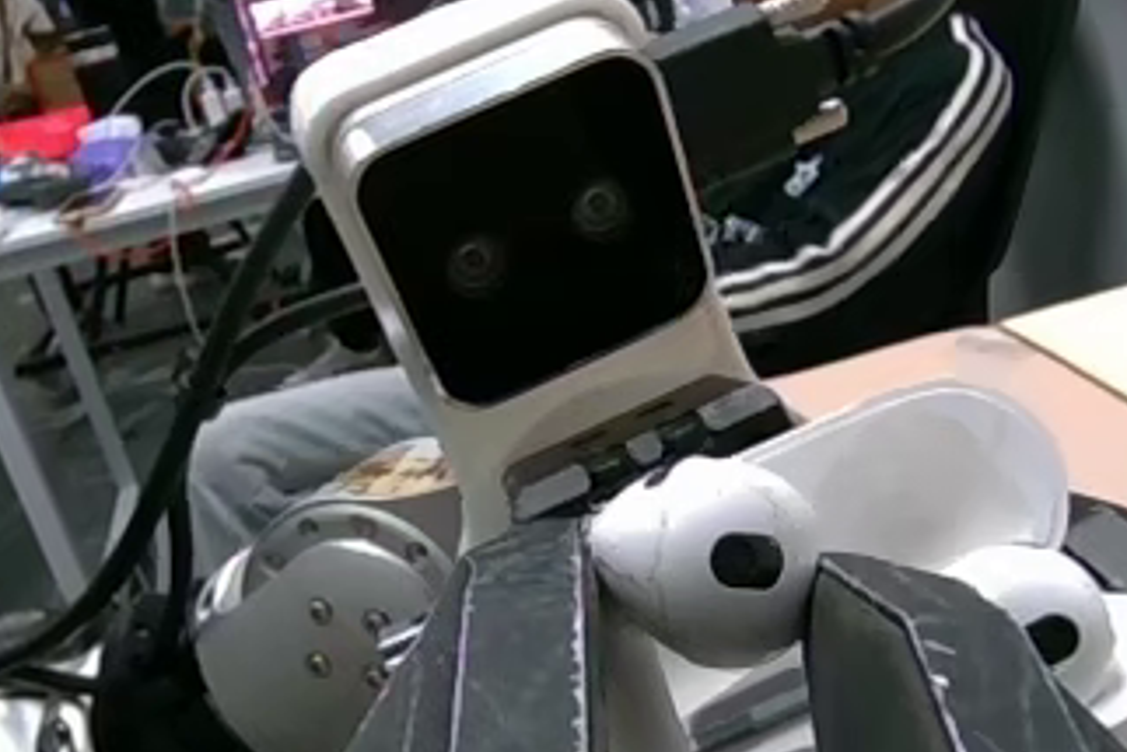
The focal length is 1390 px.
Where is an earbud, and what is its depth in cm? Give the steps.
Pixel: (708, 550)
Edges: (641, 481), (796, 637)
Apparent span = sqrt((796 - 641)**2 + (637 - 481)**2) = 220 px
Actual span ~ 1.6 cm
Distance = focal length * actual span / apparent span = 1390 * 1.6 / 220 = 10.1 cm
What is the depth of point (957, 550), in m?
0.160
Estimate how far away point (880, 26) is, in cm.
19.0
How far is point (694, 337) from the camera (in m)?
0.193
